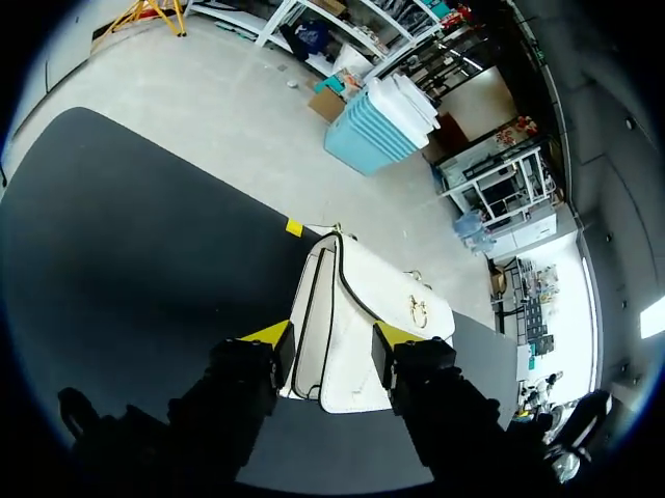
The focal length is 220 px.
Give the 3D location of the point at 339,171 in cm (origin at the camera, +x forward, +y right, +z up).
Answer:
(162.2, 5.5, 58.0)

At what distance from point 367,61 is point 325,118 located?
2.607ft

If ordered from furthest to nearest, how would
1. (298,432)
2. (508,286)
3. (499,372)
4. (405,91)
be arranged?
(508,286) > (405,91) > (499,372) > (298,432)

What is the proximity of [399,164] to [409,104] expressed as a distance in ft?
4.671

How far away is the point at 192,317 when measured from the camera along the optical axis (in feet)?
0.416

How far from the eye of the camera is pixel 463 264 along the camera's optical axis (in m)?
2.942

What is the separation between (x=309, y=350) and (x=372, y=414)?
14.5cm

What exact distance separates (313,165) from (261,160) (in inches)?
15.64

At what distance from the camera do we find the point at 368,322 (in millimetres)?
144

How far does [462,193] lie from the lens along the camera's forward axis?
132.82 inches

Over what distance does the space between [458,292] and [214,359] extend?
9.858 ft

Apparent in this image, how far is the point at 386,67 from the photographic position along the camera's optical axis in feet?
4.950

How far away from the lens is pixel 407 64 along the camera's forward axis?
220.8 centimetres

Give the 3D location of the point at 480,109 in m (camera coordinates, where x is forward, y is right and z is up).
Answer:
(3.308, 3.280, 3.047)

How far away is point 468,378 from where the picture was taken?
1.190 ft

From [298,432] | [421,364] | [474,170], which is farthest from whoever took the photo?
[474,170]

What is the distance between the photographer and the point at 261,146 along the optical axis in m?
1.220

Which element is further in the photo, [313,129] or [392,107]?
[313,129]

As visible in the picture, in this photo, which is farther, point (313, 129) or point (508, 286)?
point (508, 286)

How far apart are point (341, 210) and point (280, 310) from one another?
1.363 metres

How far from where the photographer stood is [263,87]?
138.9 cm

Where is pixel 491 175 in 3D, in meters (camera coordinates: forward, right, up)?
(2.738, 2.589, 1.156)

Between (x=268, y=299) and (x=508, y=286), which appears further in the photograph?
(x=508, y=286)
